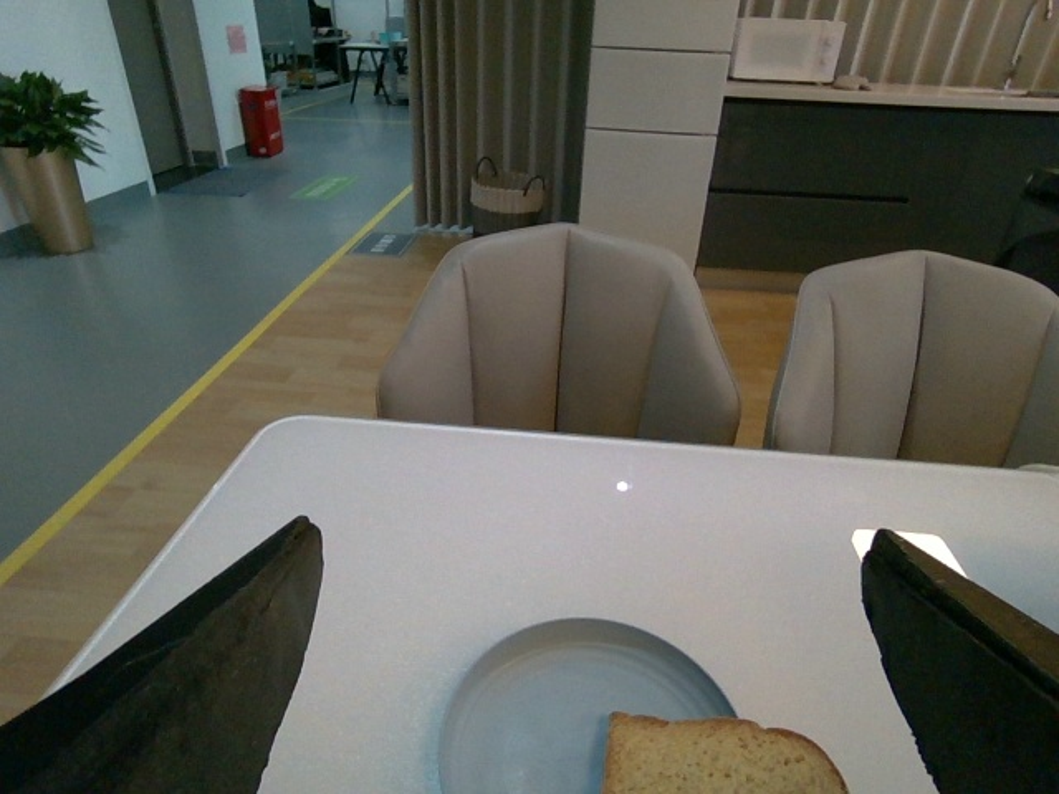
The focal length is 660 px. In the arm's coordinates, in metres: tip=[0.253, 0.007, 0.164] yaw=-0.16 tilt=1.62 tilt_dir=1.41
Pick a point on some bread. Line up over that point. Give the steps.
Bread: pixel (656, 756)
Spot straight below the gripper: below the picture
Gap right in the picture ≈ 0.079 m
Gap up in the picture ≈ 0.174 m
Picture right, in the arm's axes = (cos(yaw), sin(yaw)) = (cos(-0.16), sin(-0.16)) = (0.987, -0.159)
Picture up, in the arm's axes = (-sin(yaw), cos(yaw)) = (0.159, 0.987)
Move = gap right × picture right + gap up × picture up = 0.079 × (0.987, -0.159) + 0.174 × (0.159, 0.987) = (0.106, 0.159) m
Target = tip + move = (0.253, 0.007) + (0.106, 0.159) = (0.359, 0.166) m
Distance to move = √(0.106² + 0.159²) = 0.191 m
Lined up before the move (within 0.02 m)? 0.191 ≥ 0.02, so no
